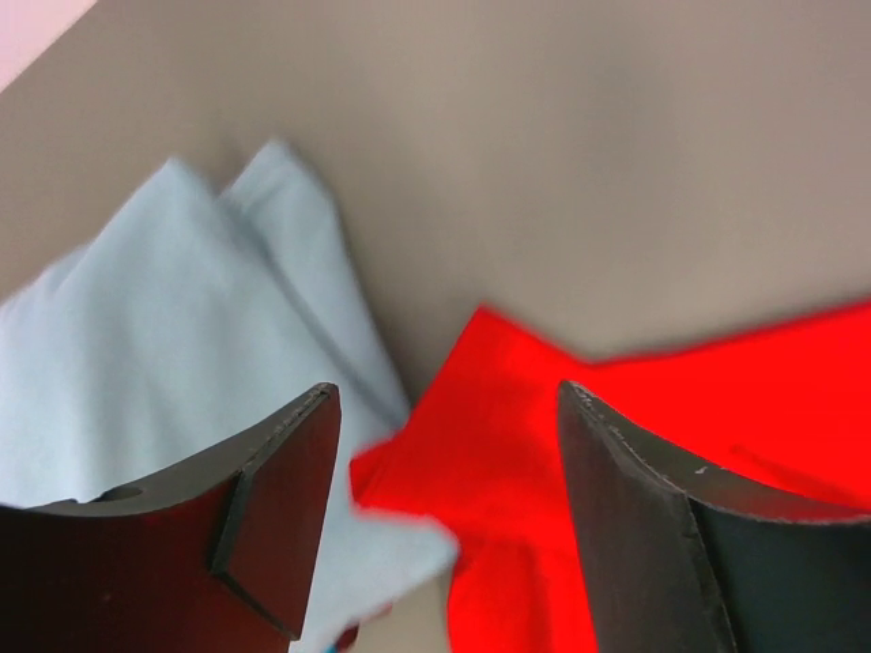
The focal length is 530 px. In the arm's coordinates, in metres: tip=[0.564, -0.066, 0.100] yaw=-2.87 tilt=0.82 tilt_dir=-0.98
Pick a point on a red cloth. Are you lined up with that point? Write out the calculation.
Red cloth: pixel (769, 402)
Going straight down, the gripper lands at: (501, 358)
Offset right in the picture ≈ 0.096 m
Offset up in the picture ≈ -0.011 m
Picture right, in the arm's axes = (cos(yaw), sin(yaw)) = (cos(-2.87), sin(-2.87)) = (-0.963, -0.268)
Picture up, in the arm's axes = (-sin(yaw), cos(yaw)) = (0.268, -0.963)
Move = offset right × picture right + offset up × picture up = 0.096 × (-0.963, -0.268) + (-0.011) × (0.268, -0.963) = (-0.095, -0.015) m
Goal = tip + move = (0.564, -0.066) + (-0.095, -0.015) = (0.469, -0.081) m
Distance to move = √((-0.095)² + (-0.015)²) = 0.096 m
Lined up (within 0.02 m)? 0.096 ≥ 0.02, so no
